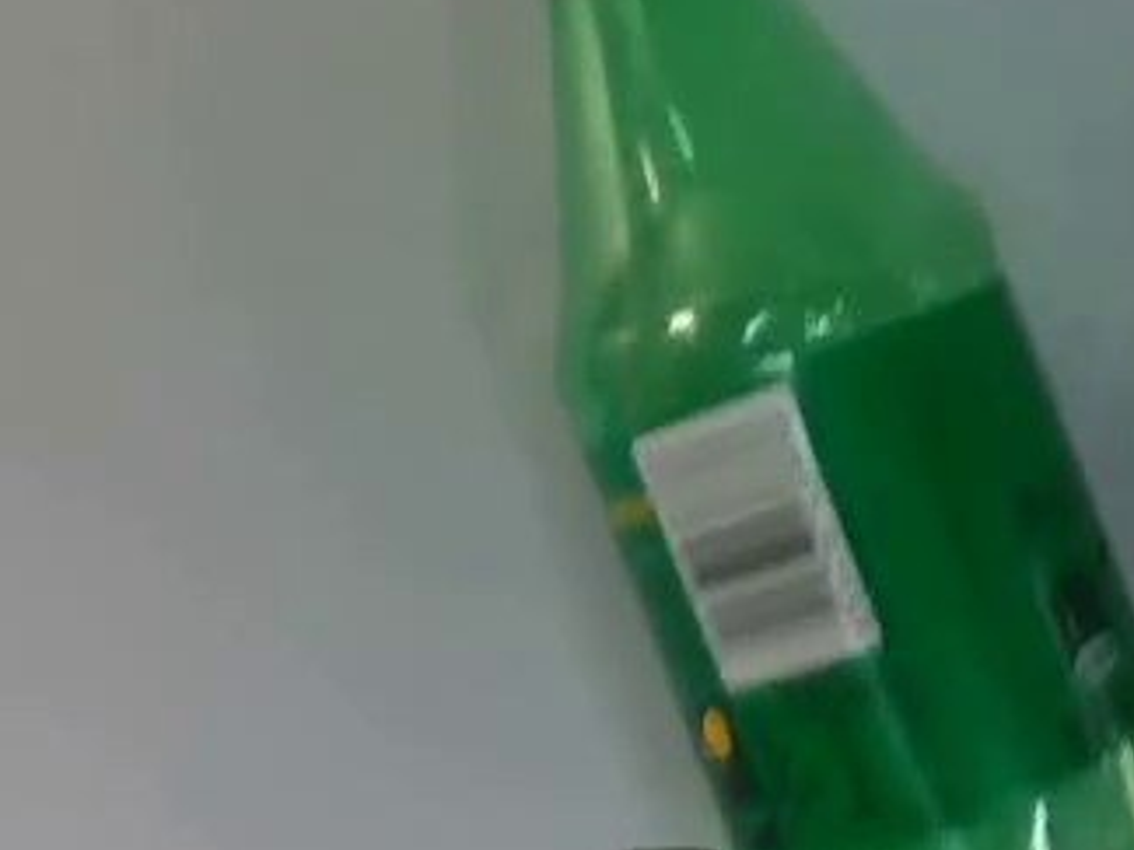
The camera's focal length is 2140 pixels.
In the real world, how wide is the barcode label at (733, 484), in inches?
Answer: 0.9 inches
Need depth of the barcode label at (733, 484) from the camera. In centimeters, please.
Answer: 26.5 centimeters
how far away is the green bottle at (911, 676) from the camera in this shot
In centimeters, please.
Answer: 26.5 centimeters
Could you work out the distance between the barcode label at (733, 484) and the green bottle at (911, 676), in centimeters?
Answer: 3.2 centimeters
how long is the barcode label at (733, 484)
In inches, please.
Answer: 1.4 inches
